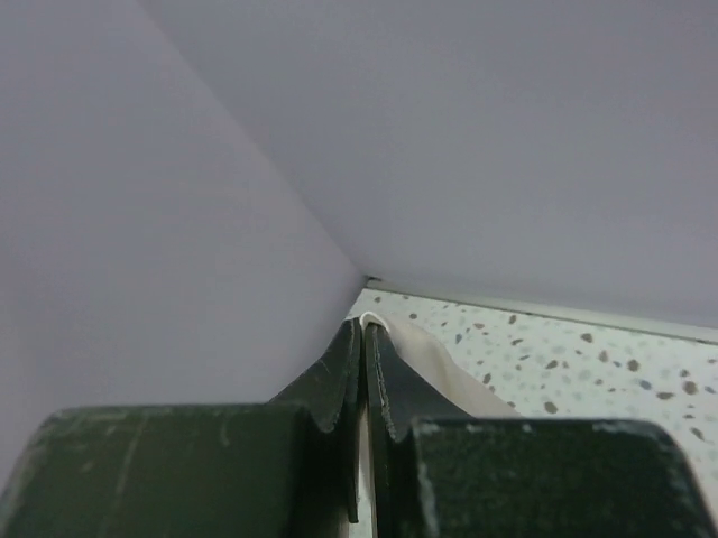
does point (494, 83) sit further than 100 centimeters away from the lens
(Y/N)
N
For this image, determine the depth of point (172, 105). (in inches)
Maybe 30.3 inches.
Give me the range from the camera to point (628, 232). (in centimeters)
That's 55.7 centimeters.
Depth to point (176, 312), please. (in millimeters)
About 798 millimeters from the camera.
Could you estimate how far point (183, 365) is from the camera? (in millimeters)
It's about 814 millimeters away.
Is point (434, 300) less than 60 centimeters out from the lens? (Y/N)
N
